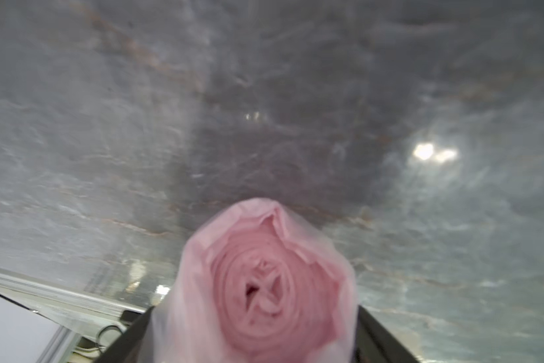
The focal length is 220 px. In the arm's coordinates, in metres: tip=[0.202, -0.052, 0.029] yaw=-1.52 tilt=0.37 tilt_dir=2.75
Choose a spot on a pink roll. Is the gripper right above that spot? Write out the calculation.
Pink roll: at (284, 342)
Where the gripper would land: (257, 266)
Gap right in the image: about 0.012 m
Gap up in the image: about 0.033 m (measured parallel to the ground, though from here the point appears below the landing spot)
Image right, in the arm's axes = (cos(yaw), sin(yaw)) = (cos(-1.52), sin(-1.52)) = (0.051, -0.999)
Image up, in the arm's axes = (-sin(yaw), cos(yaw)) = (0.999, 0.051)
Move = gap right * image right + gap up * image up = 0.012 * (0.051, -0.999) + 0.033 * (0.999, 0.051) = (0.034, -0.010) m
Target = tip + move = (0.202, -0.052) + (0.034, -0.010) = (0.236, -0.062) m
Length of the move = sqrt(0.034^2 + (-0.010)^2) = 0.035 m
Lined up (within 0.02 m)? 0.035 >= 0.02, so no
